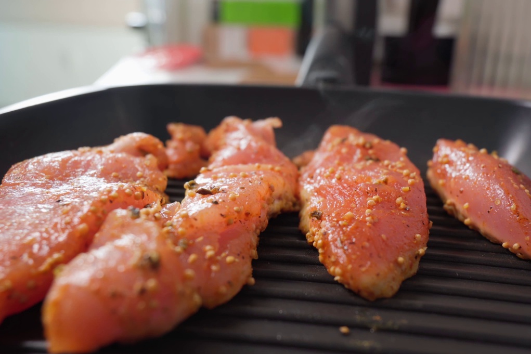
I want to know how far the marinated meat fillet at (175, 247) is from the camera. Somewhere near 18.3 cm.
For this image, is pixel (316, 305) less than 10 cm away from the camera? No.
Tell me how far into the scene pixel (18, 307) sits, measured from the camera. 17.0 cm.
